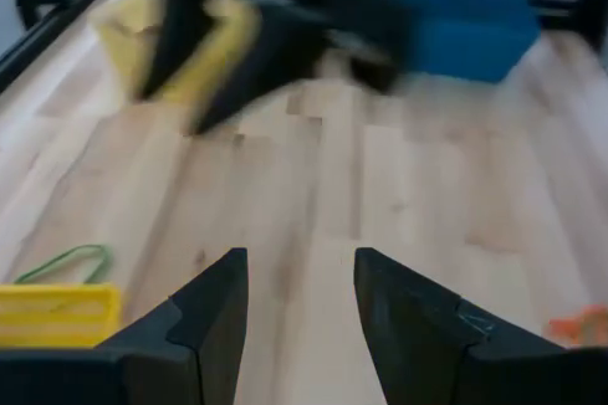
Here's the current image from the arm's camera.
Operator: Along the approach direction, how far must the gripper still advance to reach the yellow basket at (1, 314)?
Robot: Counting only the direction the gripper points, the yellow basket at (1, 314) is ahead of the jaw tips by 0.110m.
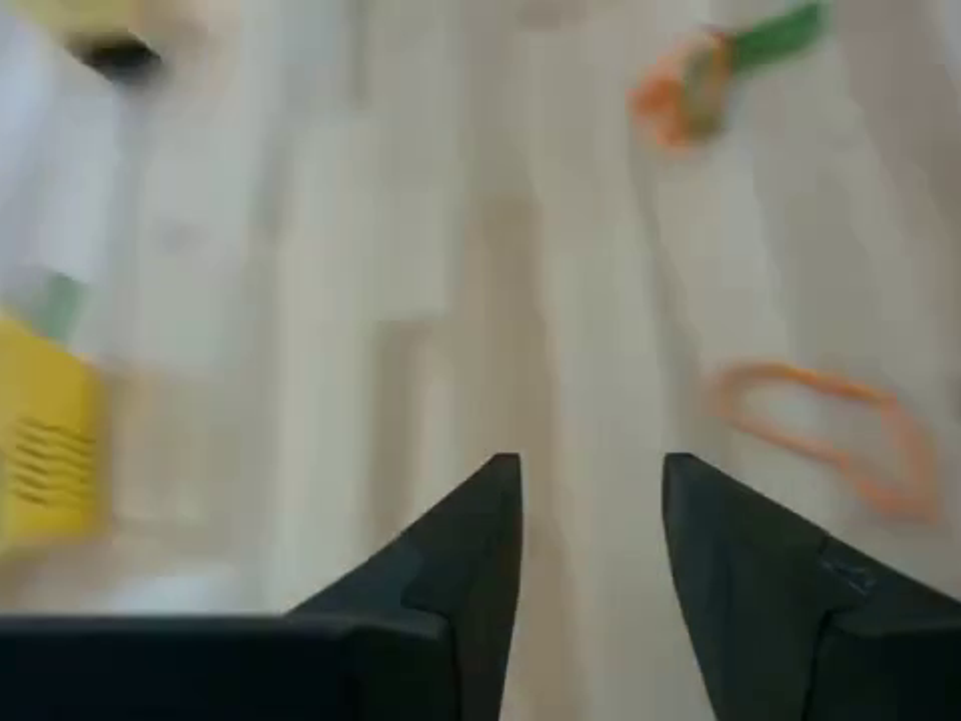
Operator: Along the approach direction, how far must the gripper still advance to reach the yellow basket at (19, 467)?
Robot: Counting only the direction the gripper points, the yellow basket at (19, 467) is ahead of the jaw tips by 0.151m.
